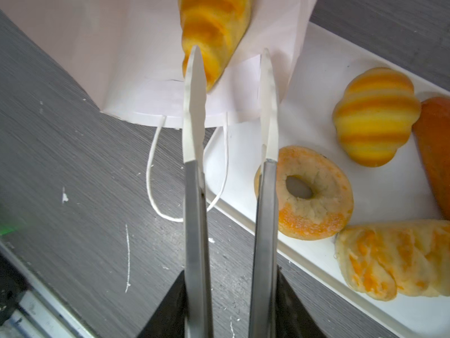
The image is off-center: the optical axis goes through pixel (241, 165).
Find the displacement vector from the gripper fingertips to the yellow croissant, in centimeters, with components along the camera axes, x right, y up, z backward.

(-1.5, 16.6, -6.8)

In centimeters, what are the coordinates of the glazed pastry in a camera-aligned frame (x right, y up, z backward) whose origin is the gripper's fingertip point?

(15.1, -1.9, -6.2)

